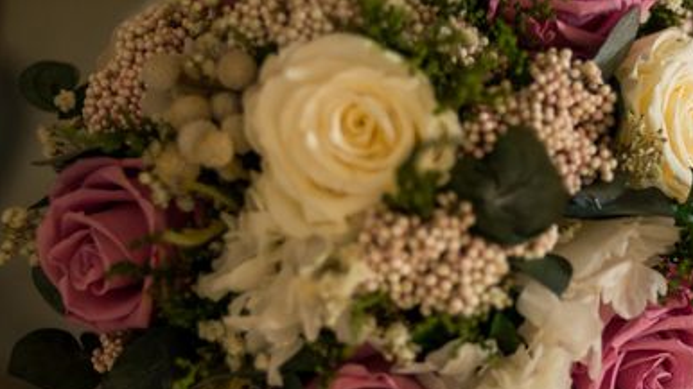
Question: Width of the small white flower seen at (284, 285) greater than 2 cm? Answer in JSON.
Answer: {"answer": true}

Question: How wide is the dark green foliage seen at (512, 189), for grasping purposes in cm? Answer in JSON.
Answer: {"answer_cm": 3}

Question: How wide does the hand have to open to take the white rose seen at (338, 129) in cm? Answer in JSON.
Answer: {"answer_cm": 6}

